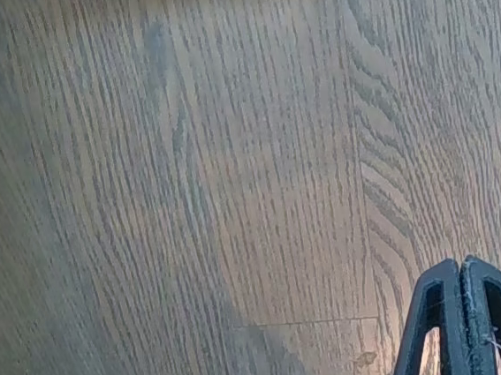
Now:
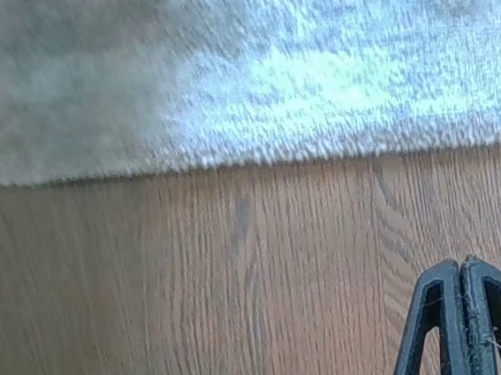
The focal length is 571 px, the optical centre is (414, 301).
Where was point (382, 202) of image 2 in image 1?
[353, 31]
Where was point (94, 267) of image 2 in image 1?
out of view
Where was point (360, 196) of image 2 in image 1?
[322, 22]
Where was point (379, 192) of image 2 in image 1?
[349, 16]
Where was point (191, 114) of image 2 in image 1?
out of view
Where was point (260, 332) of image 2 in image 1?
[202, 213]
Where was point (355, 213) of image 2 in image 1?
[315, 48]
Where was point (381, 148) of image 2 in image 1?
out of view
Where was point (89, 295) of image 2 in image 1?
out of view
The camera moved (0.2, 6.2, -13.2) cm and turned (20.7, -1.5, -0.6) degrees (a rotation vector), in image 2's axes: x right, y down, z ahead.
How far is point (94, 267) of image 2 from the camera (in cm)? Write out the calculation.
Match in image 1: out of view, so can't triangulate
Depth ≈ 58.9 cm
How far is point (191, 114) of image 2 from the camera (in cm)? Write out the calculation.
Match in image 1: out of view, so can't triangulate
Depth ≈ 56.5 cm
